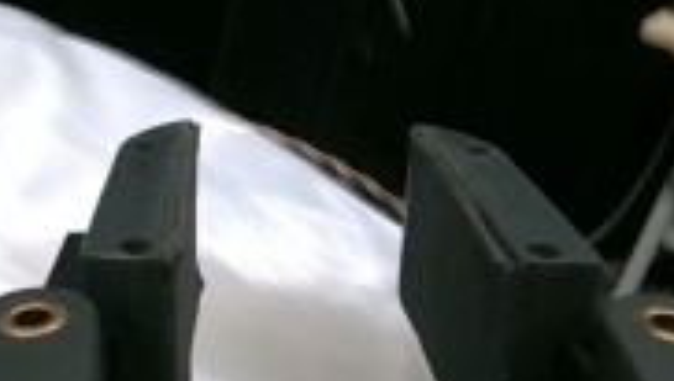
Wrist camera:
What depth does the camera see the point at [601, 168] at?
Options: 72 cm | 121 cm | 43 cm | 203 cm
203 cm

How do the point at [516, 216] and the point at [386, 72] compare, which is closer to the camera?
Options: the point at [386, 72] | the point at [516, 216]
the point at [516, 216]

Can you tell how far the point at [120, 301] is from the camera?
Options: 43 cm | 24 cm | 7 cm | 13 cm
7 cm

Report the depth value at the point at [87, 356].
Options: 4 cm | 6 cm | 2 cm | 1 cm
6 cm

